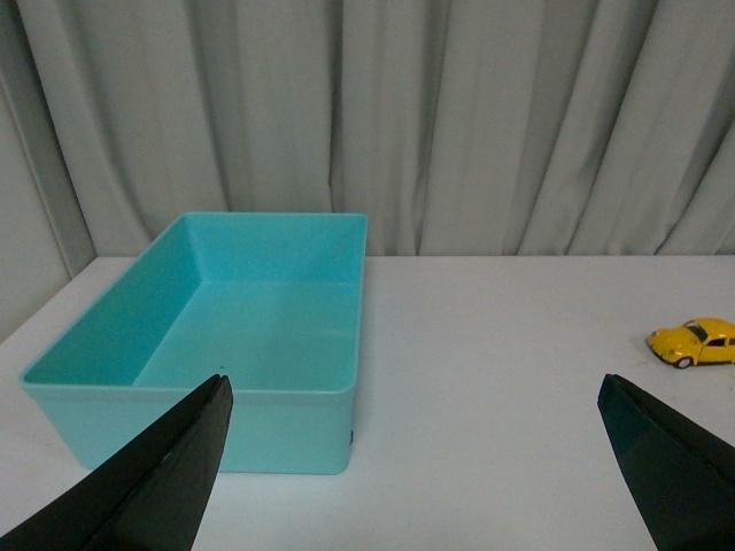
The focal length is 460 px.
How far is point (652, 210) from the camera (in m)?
0.625
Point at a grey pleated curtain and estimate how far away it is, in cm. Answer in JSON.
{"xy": [459, 114], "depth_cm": 55.1}
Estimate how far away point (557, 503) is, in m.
0.357
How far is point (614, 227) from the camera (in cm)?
64.6
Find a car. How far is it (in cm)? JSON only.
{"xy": [694, 343], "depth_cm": 46.8}
